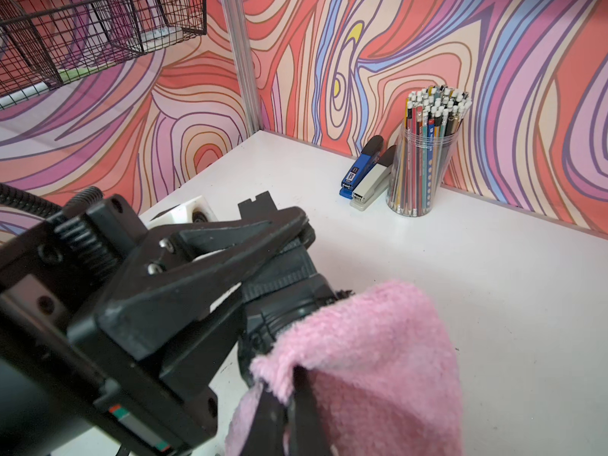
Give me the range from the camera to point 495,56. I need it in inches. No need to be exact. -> 16 inches.
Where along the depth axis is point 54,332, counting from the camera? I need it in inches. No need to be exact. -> 3 inches.
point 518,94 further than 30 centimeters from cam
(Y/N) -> Y.
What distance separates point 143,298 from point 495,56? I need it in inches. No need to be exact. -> 22 inches.
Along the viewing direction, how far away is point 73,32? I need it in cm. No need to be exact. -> 39 centimeters.
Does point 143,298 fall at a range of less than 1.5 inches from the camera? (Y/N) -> N.
